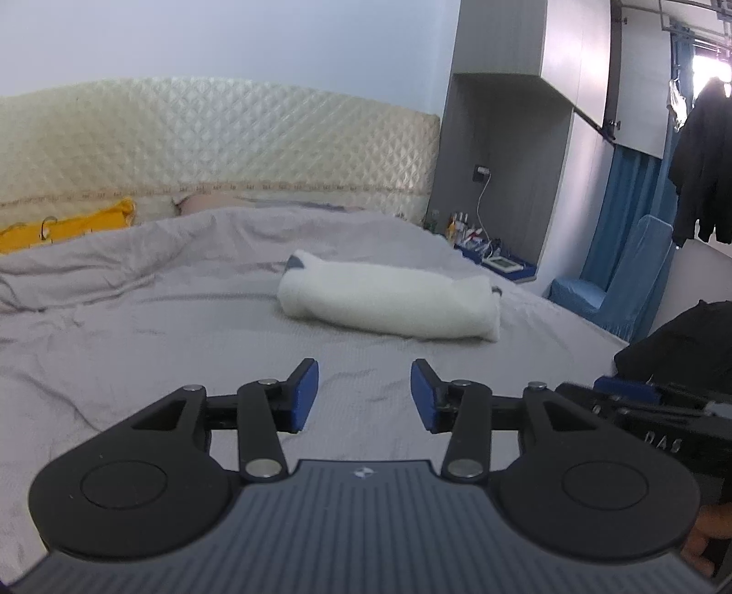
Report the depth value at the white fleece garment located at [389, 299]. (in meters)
0.629 m

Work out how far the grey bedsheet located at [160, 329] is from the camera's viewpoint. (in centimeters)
51.6 cm

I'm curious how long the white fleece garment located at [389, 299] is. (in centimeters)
43.8 cm

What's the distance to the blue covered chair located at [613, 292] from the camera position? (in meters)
1.245 m

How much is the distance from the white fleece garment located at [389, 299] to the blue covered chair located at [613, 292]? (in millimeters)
1225 mm

